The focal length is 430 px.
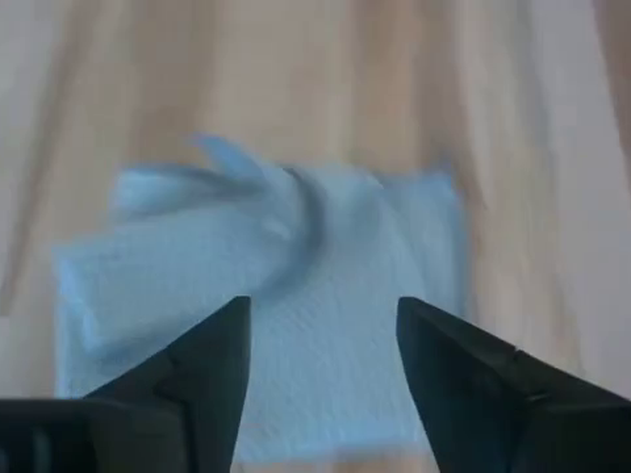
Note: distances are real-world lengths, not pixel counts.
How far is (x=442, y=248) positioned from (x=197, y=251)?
14.0 cm

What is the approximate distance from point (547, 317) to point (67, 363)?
0.853ft

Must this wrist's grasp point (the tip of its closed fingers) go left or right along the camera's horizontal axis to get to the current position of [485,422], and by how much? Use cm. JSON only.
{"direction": "right", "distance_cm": 2.5}

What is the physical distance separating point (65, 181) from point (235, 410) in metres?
0.218

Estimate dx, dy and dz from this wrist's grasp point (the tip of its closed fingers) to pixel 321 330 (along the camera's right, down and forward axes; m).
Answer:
(0.000, 0.031, 0.120)

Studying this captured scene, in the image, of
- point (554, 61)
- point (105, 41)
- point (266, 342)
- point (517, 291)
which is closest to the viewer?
point (266, 342)

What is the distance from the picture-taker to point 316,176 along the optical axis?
0.260m

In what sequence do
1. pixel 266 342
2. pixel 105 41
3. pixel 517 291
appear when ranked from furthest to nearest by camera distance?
pixel 105 41
pixel 517 291
pixel 266 342

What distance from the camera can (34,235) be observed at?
23.0 centimetres

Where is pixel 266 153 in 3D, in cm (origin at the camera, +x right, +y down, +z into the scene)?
(-3.1, -5.1, 26.2)

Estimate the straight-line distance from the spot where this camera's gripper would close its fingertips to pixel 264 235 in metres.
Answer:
0.139

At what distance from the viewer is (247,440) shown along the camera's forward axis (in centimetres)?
20.8

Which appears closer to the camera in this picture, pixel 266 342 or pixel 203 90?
pixel 266 342

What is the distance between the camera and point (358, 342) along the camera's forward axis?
0.753 ft

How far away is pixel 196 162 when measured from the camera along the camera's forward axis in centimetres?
25.5

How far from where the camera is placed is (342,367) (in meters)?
0.225

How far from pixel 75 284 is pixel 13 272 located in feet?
0.118

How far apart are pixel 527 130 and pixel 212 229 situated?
211 mm

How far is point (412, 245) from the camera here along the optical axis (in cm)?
25.1

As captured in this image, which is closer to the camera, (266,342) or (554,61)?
(266,342)

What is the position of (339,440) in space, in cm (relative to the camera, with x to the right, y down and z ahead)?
(1.2, 10.2, 21.3)

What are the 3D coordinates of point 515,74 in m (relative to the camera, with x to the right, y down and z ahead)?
(0.135, -0.110, 0.300)

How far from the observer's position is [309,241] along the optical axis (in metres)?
0.245

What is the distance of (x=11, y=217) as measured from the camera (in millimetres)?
232

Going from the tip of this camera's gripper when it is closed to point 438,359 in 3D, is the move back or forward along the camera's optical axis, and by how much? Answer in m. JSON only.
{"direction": "back", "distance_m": 0.024}

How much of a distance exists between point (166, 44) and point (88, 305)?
18.0cm

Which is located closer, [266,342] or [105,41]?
[266,342]
